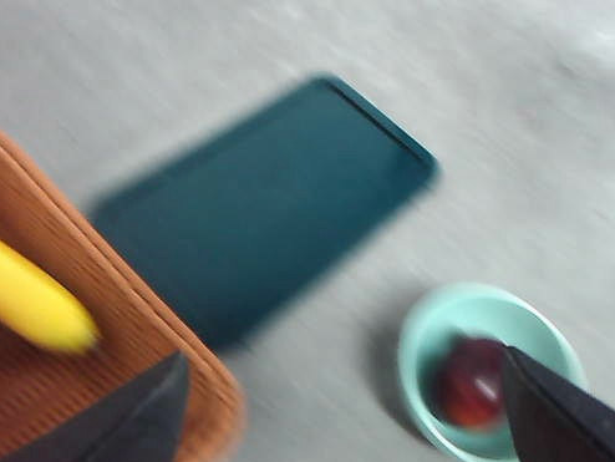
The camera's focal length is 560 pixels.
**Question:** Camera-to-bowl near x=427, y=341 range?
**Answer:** 401 millimetres

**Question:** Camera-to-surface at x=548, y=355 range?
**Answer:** 389 millimetres

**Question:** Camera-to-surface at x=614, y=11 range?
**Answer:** 697 millimetres

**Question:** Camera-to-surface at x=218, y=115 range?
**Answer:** 513 millimetres

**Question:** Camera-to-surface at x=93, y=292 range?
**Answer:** 365 millimetres

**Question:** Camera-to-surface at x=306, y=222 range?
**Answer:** 462 millimetres

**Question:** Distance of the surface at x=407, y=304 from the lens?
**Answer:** 441 millimetres

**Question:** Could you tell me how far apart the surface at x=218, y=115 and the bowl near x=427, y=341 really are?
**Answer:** 271 millimetres

